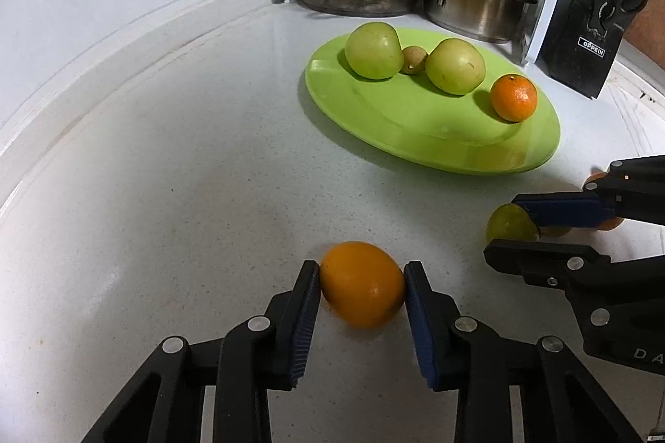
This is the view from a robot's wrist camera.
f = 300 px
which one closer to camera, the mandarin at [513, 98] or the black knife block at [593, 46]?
Comparing the mandarin at [513, 98] and the black knife block at [593, 46], the smaller distance from the camera belongs to the mandarin.
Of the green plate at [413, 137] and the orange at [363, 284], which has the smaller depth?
For the green plate at [413, 137] versus the orange at [363, 284], closer to the camera is the orange.
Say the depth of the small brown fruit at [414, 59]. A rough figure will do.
The scene depth at the small brown fruit at [414, 59] is 9 inches.
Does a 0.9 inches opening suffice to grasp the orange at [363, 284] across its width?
nope
